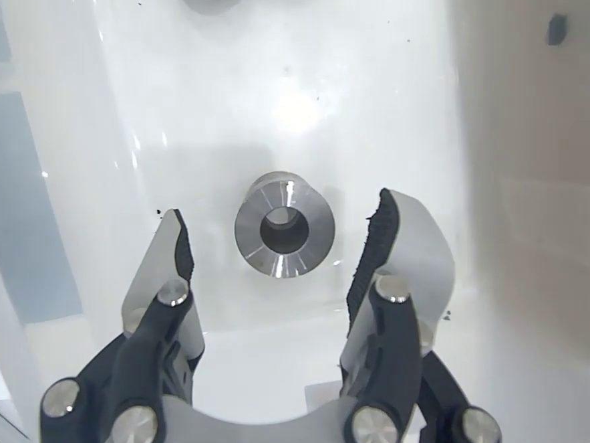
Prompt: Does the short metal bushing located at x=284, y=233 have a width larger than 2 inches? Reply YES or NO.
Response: NO

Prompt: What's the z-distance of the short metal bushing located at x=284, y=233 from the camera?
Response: 0.122 meters

